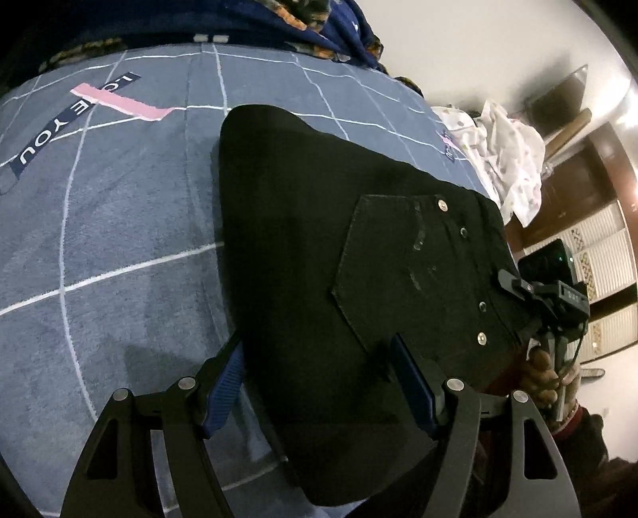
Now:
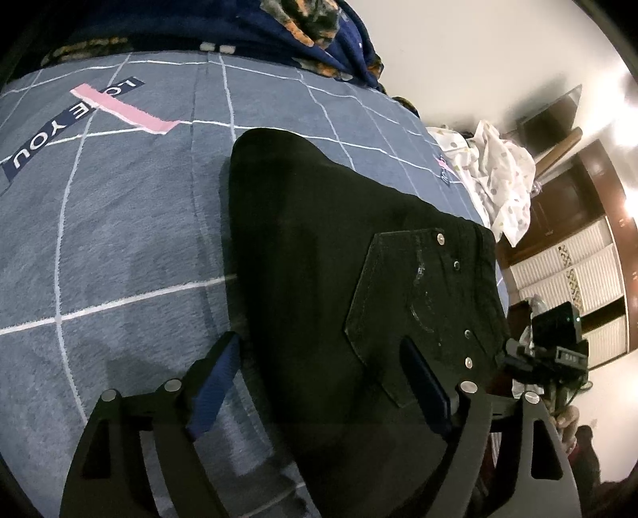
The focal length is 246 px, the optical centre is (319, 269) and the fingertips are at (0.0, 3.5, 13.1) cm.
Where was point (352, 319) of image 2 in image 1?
[340, 281]
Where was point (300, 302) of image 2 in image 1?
[282, 263]
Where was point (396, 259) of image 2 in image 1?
[388, 223]
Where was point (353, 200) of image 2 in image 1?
[338, 167]
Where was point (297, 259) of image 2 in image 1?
[279, 223]
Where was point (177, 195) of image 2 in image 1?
[171, 174]
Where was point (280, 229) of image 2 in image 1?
[263, 195]
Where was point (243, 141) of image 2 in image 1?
[229, 118]
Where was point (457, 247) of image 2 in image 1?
[462, 215]
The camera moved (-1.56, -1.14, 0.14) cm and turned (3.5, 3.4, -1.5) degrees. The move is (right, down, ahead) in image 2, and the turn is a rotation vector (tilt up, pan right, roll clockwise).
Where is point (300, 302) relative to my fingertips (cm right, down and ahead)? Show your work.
Match in image 1: (282, 263)
Lens distortion: small
With the camera's turn undone = (282, 263) rotated by (-3.5, -3.4, 1.5) degrees = (267, 277)
Shift in x = 267 - 300 = -33 px
Pixels from centre = 267 - 319 = -52 px
Depth = (focal length * move right - pixels from centre * move ahead) / shift = (246 * (-1.56) - (-52) * 0.14) / (-33) = (-383.76 - (-7.28)) / (-33) = -376.48 / (-33) = 11.4 cm
Right of the camera = (x - centre x) * depth / focal length = (300 - 319) * 11.4 / 246 = -0.9 cm
Down from the camera = (y - centre y) * depth / focal length = (302 - 269) * 11.4 / 246 = 1.5 cm
Offset = (right, down, depth) - fingertips = (-0.9, 1.5, 11.4) - (0.0, 3.5, 13.1) = (-0.9, -2.0, -1.7) cm
Between the fingers? no
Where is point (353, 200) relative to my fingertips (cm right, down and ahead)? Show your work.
Match in image 1: (338, 167)
Lens distortion: small
With the camera's turn undone = (338, 167) rotated by (-3.5, -3.4, 1.5) degrees = (325, 185)
Shift in x = 325 - 353 = -28 px
Pixels from centre = 325 - 319 = 6 px
Depth = (focal length * move right - pixels from centre * move ahead) / shift = (246 * (-1.56) - 6 * 0.14) / (-28) = (-383.76 - 0.84) / (-28) = -384.6 / (-28) = 13.7 cm
Right of the camera = (x - centre x) * depth / focal length = (353 - 319) * 13.7 / 246 = 1.9 cm
Down from the camera = (y - centre y) * depth / focal length = (200 - 269) * 13.7 / 246 = -3.8 cm
Offset = (right, down, depth) - fingertips = (1.9, -3.8, 13.7) - (0.0, 3.5, 13.1) = (1.9, -7.3, 0.6) cm
Between the fingers? no
